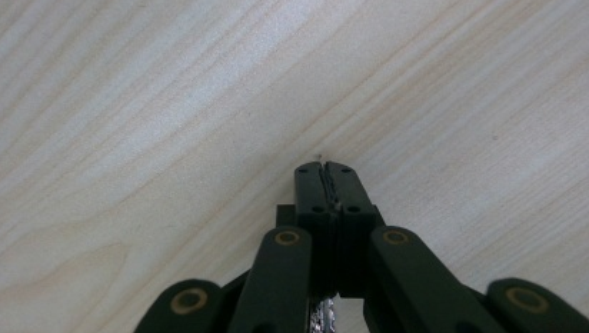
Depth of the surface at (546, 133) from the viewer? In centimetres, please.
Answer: 11.2 cm.
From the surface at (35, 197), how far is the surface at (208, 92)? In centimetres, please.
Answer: 7.9 cm.
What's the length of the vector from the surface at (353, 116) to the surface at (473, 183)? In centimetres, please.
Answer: 5.2 cm.
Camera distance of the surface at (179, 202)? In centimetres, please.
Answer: 11.8 cm.
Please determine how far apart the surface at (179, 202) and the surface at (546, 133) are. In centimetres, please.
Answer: 13.9 cm.
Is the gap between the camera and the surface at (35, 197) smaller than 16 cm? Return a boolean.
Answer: True
